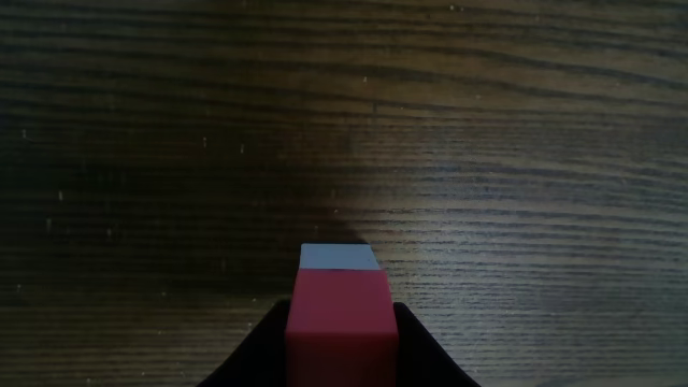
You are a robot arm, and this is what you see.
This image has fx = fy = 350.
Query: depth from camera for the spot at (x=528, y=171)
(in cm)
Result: About 13.2 cm.
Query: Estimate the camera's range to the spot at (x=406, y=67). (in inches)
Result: Estimated at 4.8 in.
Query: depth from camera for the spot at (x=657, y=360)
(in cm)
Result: 15.1 cm from the camera.
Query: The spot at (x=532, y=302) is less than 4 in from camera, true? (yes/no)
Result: No
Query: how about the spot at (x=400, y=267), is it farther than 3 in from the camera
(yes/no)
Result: Yes
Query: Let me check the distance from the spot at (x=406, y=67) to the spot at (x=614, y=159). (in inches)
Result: My estimate is 3.5 in.
